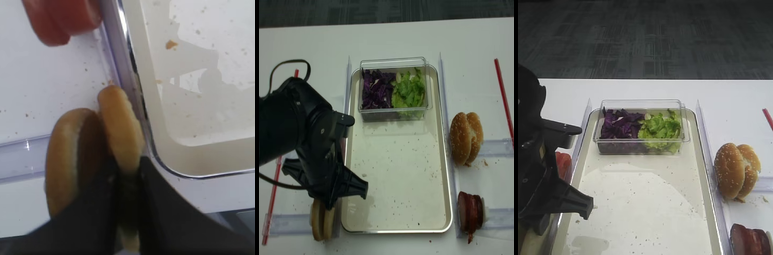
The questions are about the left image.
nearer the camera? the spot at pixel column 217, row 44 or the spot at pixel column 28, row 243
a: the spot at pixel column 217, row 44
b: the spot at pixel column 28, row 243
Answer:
b
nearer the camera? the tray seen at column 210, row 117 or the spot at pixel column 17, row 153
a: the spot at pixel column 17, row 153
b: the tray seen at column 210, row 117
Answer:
b
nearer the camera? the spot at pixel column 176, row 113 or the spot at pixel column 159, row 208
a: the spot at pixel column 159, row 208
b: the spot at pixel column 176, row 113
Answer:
a
